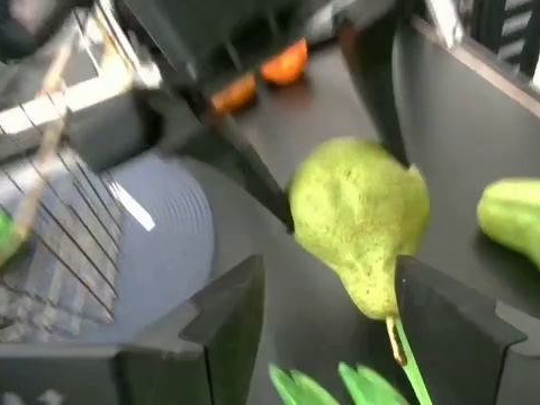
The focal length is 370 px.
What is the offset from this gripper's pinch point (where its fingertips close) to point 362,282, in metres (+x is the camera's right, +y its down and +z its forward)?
(0.023, 0.016, 0.053)

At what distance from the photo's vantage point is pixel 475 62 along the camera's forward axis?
1.297 ft

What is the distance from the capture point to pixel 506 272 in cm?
23.6

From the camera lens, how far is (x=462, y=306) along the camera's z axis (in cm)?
6.8

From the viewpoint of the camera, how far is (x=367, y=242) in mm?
162

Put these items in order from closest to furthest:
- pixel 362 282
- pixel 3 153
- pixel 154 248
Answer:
pixel 362 282, pixel 154 248, pixel 3 153

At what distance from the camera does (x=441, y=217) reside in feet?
0.916

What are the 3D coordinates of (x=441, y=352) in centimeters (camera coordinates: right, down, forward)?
(3.7, 3.2, 7.5)

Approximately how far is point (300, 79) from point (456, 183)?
0.257 m

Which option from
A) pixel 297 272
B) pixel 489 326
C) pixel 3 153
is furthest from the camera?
pixel 3 153

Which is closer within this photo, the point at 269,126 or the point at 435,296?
the point at 435,296

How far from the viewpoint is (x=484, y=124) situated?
13.03 inches

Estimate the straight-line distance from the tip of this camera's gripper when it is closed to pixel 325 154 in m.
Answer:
0.085

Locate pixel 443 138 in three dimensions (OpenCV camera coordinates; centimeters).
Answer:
(16.6, -6.1, 33.5)

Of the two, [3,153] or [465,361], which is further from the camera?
[3,153]

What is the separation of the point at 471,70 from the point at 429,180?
0.572 feet

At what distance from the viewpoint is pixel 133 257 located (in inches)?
13.71

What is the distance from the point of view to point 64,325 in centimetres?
31.8

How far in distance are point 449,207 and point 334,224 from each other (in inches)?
6.53

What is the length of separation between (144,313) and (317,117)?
0.873 ft

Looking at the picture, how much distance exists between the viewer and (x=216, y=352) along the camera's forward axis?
6.2 cm

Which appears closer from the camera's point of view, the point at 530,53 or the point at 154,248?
the point at 154,248

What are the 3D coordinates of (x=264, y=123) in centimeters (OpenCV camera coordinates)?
(-0.5, -9.4, 43.3)

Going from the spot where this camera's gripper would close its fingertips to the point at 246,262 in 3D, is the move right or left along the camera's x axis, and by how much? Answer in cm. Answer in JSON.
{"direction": "left", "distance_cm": 2.5}

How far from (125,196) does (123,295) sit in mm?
130

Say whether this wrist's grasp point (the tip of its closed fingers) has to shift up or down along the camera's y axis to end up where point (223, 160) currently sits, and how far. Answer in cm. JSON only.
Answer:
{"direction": "up", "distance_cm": 4.0}

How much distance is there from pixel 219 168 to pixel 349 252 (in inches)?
2.82
